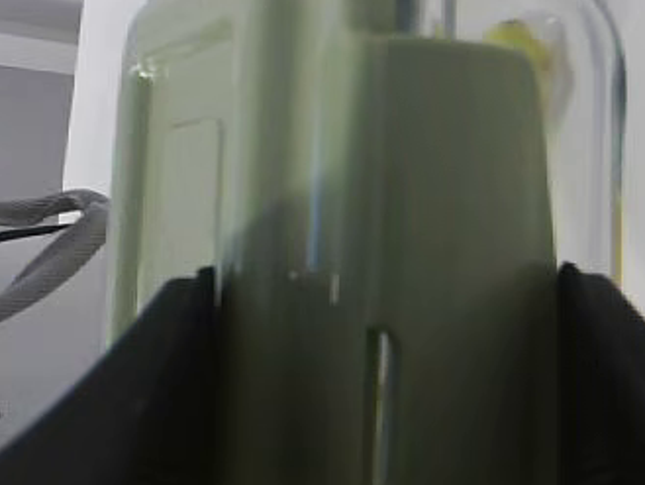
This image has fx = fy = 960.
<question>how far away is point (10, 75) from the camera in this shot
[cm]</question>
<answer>143.9cm.</answer>
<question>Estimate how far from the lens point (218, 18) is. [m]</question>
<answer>0.134m.</answer>
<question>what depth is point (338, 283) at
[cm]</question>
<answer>10.3cm.</answer>
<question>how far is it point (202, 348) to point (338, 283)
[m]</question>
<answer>0.016m.</answer>
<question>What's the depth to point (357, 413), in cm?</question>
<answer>10.2cm.</answer>
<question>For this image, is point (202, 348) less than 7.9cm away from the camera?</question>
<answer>No.</answer>
